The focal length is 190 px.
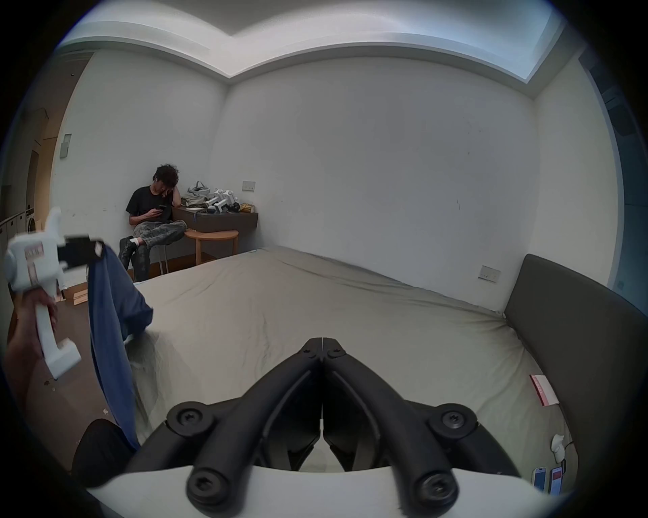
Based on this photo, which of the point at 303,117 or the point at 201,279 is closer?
the point at 201,279

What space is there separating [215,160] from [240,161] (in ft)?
1.650

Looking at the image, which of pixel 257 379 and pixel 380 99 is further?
pixel 380 99

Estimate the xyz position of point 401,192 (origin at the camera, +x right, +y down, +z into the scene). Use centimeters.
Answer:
(53.5, -46.2, 120.6)

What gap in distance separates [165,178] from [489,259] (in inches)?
108.74

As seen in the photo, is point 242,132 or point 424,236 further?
point 242,132

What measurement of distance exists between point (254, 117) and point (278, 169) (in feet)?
2.377

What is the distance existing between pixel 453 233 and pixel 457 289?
412mm

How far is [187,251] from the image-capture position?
1.918 metres

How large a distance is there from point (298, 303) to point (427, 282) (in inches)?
37.62

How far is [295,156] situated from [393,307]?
4.510 feet

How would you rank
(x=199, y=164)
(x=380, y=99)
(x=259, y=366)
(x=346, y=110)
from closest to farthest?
(x=259, y=366) → (x=380, y=99) → (x=346, y=110) → (x=199, y=164)

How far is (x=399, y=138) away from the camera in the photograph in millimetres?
1117

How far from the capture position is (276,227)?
166.8cm

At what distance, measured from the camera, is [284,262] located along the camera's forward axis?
1.301 metres

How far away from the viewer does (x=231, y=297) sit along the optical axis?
0.760 meters

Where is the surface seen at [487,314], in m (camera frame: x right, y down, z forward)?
(1.141, 0.383, 0.983)

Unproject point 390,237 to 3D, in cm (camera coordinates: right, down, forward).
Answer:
(47.5, -15.7, 130.0)

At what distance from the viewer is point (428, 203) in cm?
114.7

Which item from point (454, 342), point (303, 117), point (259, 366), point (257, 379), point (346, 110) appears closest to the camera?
point (257, 379)

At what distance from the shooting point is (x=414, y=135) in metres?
1.070

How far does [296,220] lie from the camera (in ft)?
5.163

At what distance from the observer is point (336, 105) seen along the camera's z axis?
1220 millimetres
